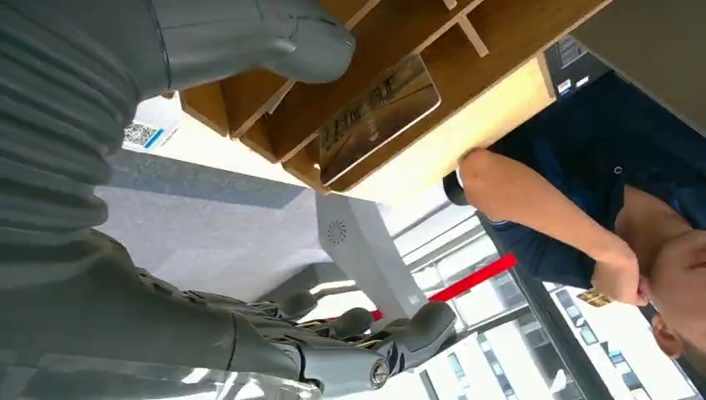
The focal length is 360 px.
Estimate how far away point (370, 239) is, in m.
1.312
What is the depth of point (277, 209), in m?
2.285
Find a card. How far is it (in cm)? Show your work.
Position in the image: (380, 117)
Edge pixels: (319, 156), (429, 75)
Size in pixels = sqrt((429 - 319)^2 + (156 - 75)^2) = 137 px
True size: about 5.6 cm
Depth = focal length * true size / size in pixels = 360 * 5.6 / 137 = 14.7 cm
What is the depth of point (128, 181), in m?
1.585
